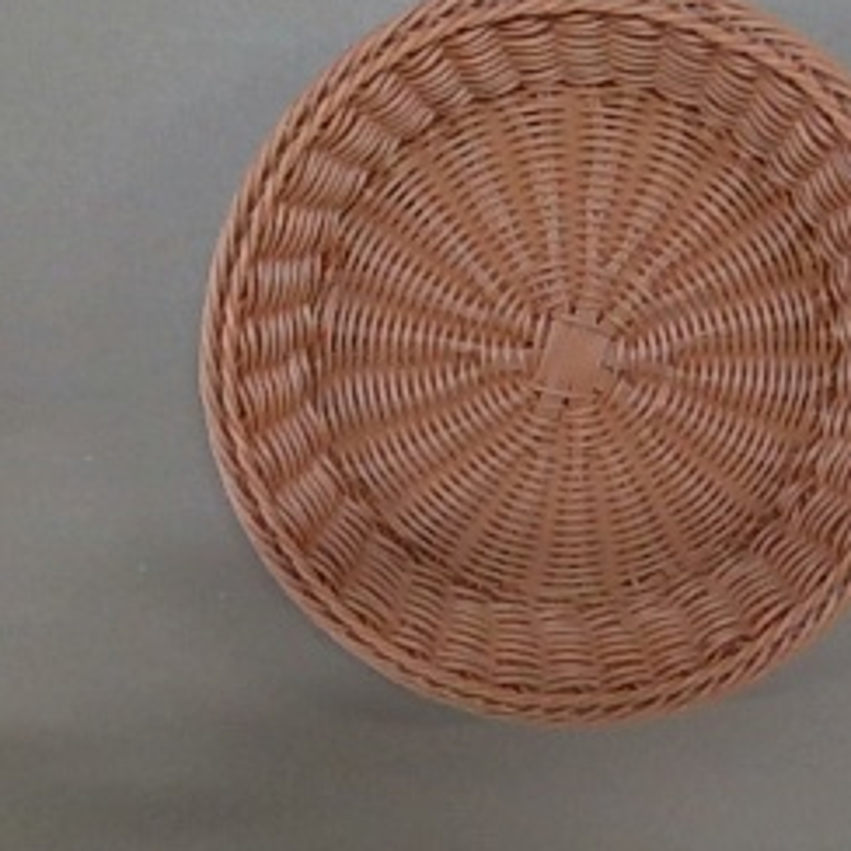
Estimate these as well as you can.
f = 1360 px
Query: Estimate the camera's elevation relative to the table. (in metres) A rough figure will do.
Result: 0.58 m
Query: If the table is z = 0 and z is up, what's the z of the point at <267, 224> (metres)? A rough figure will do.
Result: 0.05 m
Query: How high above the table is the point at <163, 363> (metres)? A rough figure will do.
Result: 0.00 m
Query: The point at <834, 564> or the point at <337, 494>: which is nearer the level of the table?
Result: the point at <337, 494>
